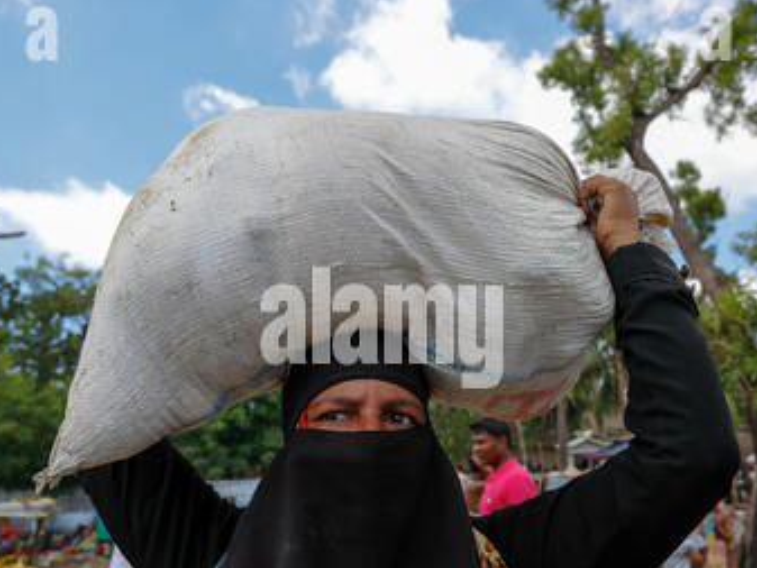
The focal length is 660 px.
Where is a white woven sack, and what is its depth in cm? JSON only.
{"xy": [351, 230], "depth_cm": 74.2}
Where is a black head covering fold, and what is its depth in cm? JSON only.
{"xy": [353, 551], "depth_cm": 77.5}
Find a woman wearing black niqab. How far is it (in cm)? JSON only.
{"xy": [409, 519], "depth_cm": 81.9}
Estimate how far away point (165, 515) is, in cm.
90.8
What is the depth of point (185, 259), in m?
0.73
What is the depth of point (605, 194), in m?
0.86
